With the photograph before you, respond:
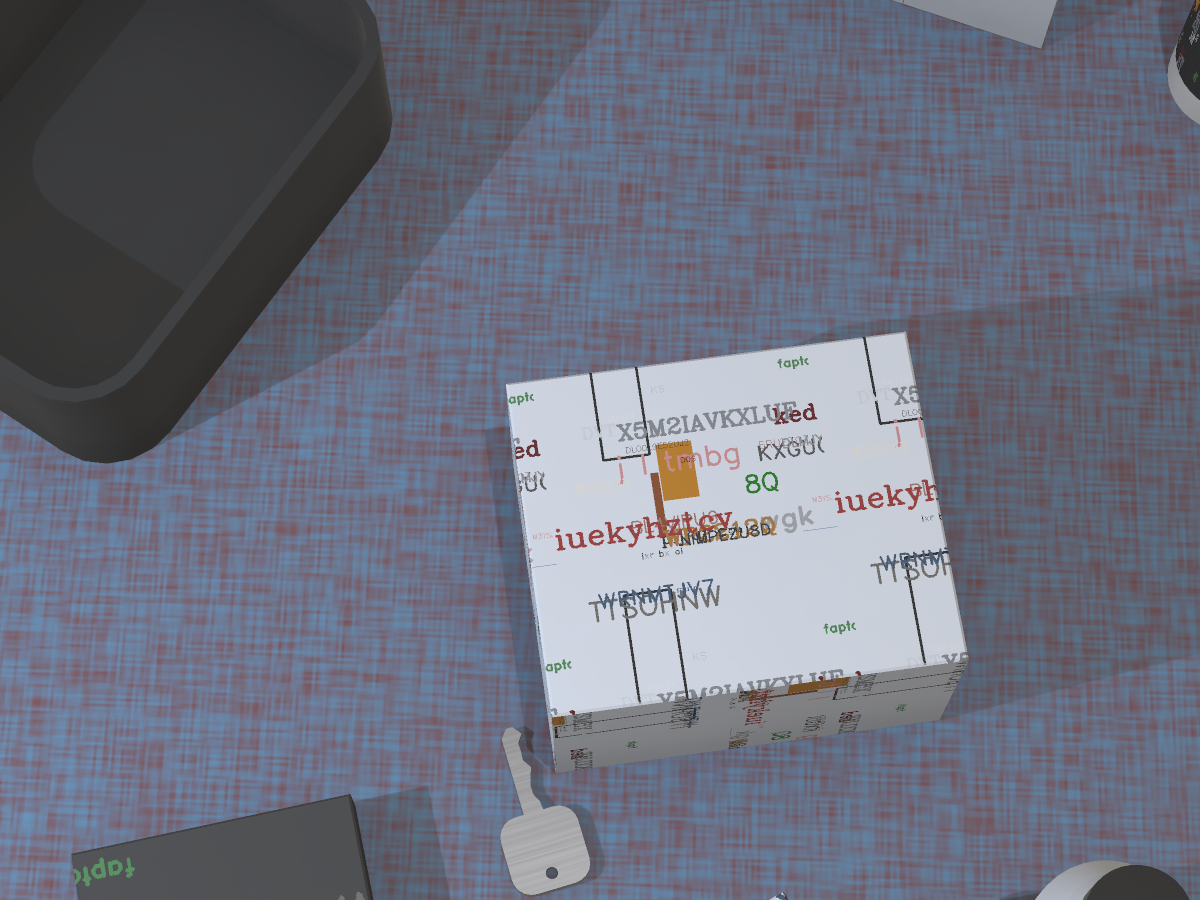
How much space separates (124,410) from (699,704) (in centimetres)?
21.6

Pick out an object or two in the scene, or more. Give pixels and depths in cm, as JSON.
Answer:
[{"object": "key", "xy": [540, 835], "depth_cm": 88.2}]

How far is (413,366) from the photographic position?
37.03 inches

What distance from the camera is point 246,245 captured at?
2.943ft

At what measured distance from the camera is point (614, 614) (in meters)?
0.829

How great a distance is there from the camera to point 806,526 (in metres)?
0.839

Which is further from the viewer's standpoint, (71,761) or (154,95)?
(154,95)

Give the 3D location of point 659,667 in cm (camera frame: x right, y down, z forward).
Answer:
(1.8, 6.6, 82.4)

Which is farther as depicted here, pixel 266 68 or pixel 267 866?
pixel 266 68

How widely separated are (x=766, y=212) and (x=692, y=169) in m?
0.031

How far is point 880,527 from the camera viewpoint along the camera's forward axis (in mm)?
838

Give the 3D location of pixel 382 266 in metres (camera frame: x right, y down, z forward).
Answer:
(-0.076, -0.065, 0.953)

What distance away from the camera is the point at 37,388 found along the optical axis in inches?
34.36

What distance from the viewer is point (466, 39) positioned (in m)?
0.982

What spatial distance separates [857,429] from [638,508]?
0.074m

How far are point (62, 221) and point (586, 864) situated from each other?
0.294 m

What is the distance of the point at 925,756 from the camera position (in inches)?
35.23

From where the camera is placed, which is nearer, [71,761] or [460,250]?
[71,761]
